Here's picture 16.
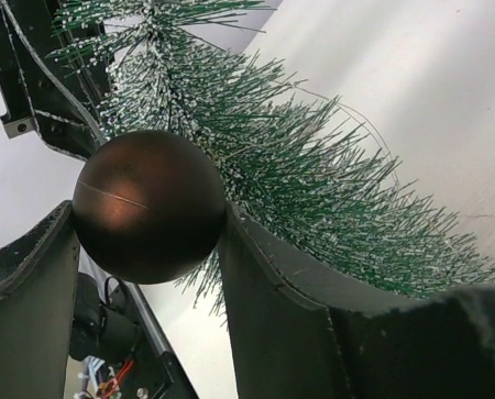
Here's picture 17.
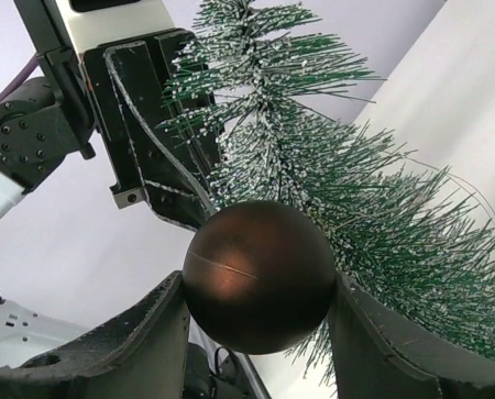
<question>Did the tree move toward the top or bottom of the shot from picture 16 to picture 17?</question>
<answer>bottom</answer>
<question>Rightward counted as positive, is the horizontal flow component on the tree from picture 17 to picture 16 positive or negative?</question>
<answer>negative</answer>
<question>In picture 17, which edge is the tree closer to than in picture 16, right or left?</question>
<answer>right</answer>
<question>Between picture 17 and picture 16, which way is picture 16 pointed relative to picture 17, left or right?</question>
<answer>right</answer>
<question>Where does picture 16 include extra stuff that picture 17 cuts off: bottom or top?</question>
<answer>bottom</answer>
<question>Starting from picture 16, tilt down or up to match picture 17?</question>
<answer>up</answer>
